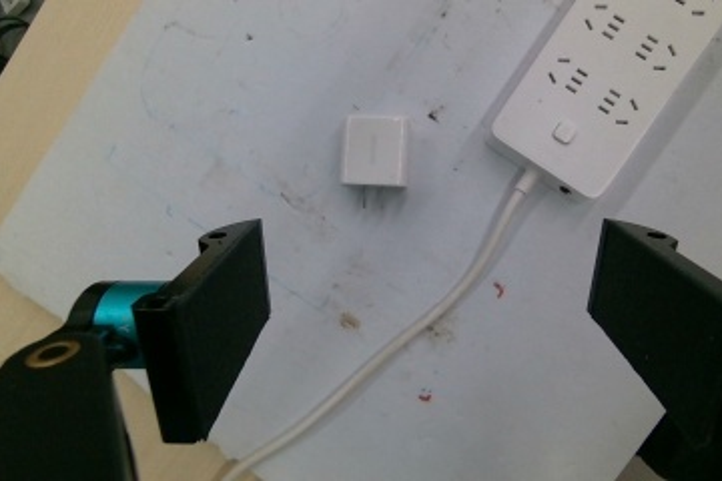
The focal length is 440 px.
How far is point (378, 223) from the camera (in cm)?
32.5
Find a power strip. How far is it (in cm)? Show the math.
Location: (626, 45)
Edge pixels: (556, 32), (662, 107)
Span in pixels = √((662 − 556)² + (107 − 32)²) = 130 px
Physical span ≈ 8.5 cm
Distance = focal length × physical span / span in pixels = 440 × 8.5 / 130 = 28.8 cm
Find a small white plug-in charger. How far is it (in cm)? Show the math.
Location: (374, 159)
Edge pixels: (374, 117), (374, 185)
Span in pixels = 185 − 117 = 68 px
Physical span ≈ 4.8 cm
Distance = focal length × physical span / span in pixels = 440 × 4.8 / 68 = 31.1 cm
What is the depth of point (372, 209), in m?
0.326
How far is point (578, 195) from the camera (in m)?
0.294
